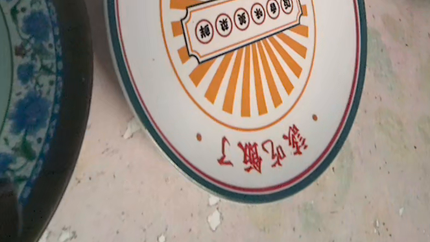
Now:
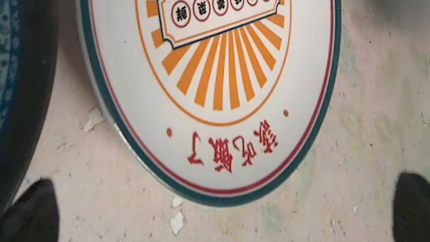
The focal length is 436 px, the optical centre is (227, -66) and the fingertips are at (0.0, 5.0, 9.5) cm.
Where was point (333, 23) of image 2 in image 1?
[359, 28]
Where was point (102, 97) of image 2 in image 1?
[134, 108]
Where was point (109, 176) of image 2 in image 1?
[149, 177]
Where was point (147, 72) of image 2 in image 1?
[175, 85]
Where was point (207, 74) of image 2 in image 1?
[233, 84]
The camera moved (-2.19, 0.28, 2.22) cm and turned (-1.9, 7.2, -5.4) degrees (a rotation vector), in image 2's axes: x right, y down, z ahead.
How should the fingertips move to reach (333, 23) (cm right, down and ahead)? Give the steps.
In image 1: (359, 28)
Lens distortion: small
With the camera's turn undone = (359, 28) rotated by (1.9, -7.2, 5.4) degrees = (292, 20)
Disparity in x = 292 - 333 = -41 px
Pixels from centre = 292 - 227 = 65 px
Depth = (focal length * move right - pixels from centre * move ahead) / disparity = (436 * (-2.19) - 65 * 2.22) / (-41) = (-954.84 - 144.3) / (-41) = -1099.14 / (-41) = 26.8 cm
Right of the camera ≈ 6.5 cm
Down from the camera ≈ 5.1 cm
From the fingertips = (right, down, depth) - fingertips = (6.5, 5.1, 26.8) - (0.0, 5.0, 9.5) = (6.5, 0.1, 17.3) cm
Between the fingers? no
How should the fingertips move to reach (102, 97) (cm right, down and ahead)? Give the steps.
In image 1: (134, 108)
Lens distortion: small
With the camera's turn undone = (134, 108) rotated by (1.9, -7.2, 5.4) degrees = (60, 85)
Disparity in x = 60 - 102 = -42 px
Pixels from centre = 60 - 227 = -167 px
Depth = (focal length * move right - pixels from centre * move ahead) / disparity = (436 * (-2.19) - (-167) * 2.22) / (-42) = (-954.84 - (-370.74)) / (-42) = -584.1 / (-42) = 13.9 cm
Right of the camera ≈ -4.0 cm
Down from the camera ≈ 4.8 cm
From the fingertips = (right, down, depth) - fingertips = (-4.0, 4.8, 13.9) - (0.0, 5.0, 9.5) = (-4.0, -0.2, 4.4) cm
Between the fingers? no
